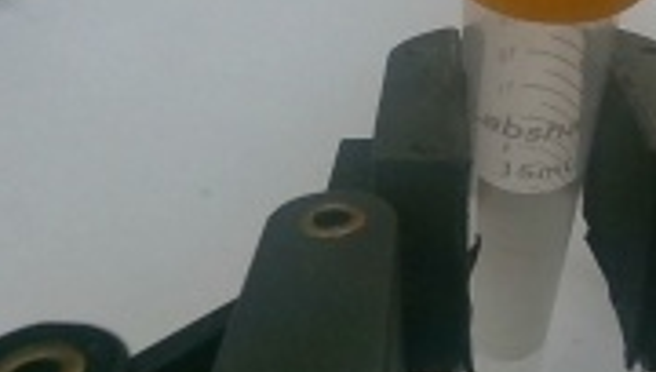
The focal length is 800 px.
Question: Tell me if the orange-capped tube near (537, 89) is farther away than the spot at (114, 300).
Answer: no

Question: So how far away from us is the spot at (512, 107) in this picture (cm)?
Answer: 7.4 cm

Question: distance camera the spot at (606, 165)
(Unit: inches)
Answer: 3.3 in

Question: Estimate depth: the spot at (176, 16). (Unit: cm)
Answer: 33.6 cm

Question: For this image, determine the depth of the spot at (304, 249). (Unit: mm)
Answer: 71 mm

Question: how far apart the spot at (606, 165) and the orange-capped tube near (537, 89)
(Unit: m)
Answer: 0.019 m

